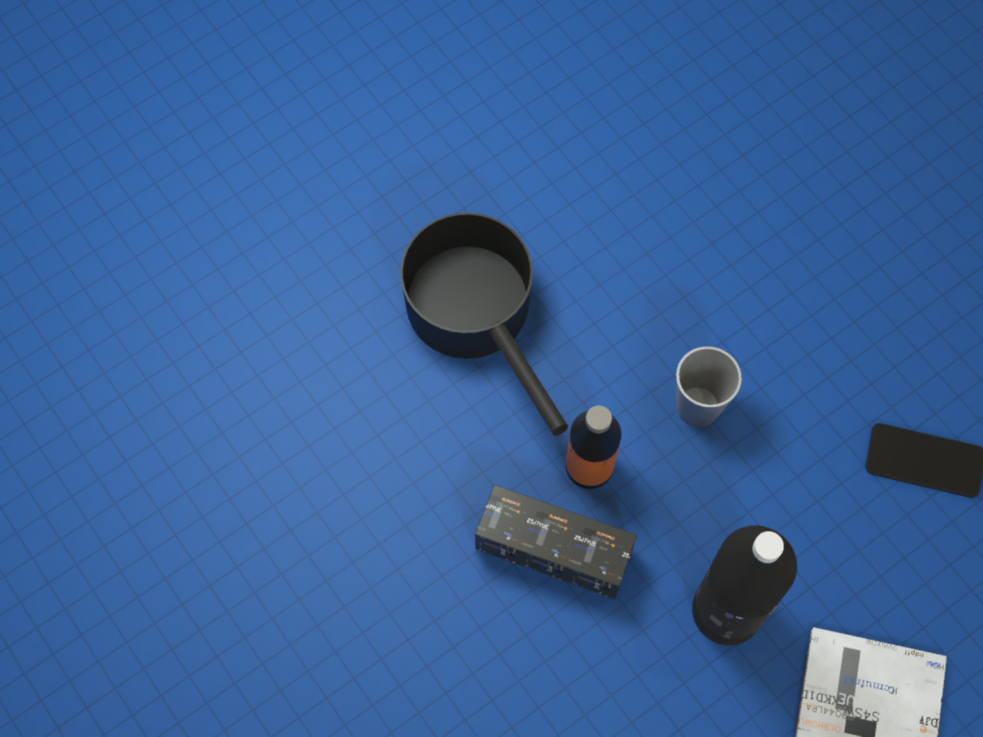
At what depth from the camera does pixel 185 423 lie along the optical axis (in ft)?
6.656

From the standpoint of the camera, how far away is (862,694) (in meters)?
1.892

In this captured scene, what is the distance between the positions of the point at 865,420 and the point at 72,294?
1.063 metres

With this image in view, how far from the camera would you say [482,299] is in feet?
6.854

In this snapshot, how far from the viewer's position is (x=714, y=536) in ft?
6.479

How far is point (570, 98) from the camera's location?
2.207 m

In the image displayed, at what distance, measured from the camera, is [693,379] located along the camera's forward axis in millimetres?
2021

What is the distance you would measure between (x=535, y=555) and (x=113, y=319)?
65.6cm

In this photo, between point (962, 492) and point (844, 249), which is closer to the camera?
point (962, 492)

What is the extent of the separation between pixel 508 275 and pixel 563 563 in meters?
0.423

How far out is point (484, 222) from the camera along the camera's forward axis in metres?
2.046

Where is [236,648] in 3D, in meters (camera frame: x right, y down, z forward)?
(-0.313, 0.344, 1.922)

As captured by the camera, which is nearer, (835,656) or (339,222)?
(835,656)

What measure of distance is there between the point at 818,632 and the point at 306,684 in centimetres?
63.0

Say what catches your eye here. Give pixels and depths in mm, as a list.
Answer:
- bottle (744, 584): 1696 mm
- phone (925, 460): 2004 mm

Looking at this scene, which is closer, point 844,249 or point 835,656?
point 835,656

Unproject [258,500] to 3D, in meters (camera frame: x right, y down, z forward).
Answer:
(-0.296, 0.168, 1.991)

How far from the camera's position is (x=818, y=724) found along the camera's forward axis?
1879 millimetres
